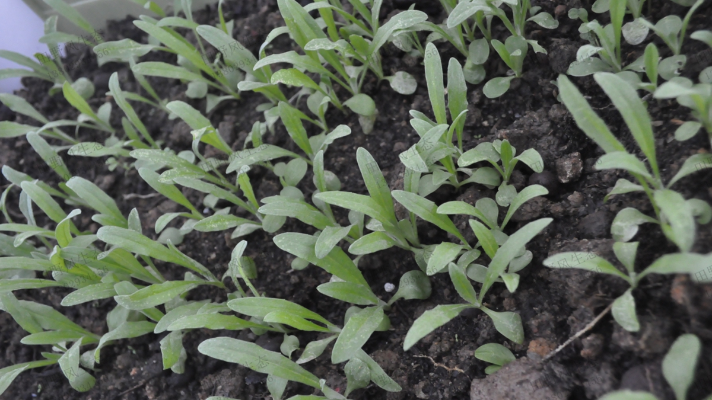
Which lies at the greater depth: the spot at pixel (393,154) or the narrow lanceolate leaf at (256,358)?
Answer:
The spot at pixel (393,154).
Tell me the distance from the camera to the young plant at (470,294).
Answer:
7.7 inches.
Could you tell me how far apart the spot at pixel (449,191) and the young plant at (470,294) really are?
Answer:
1.7 inches.
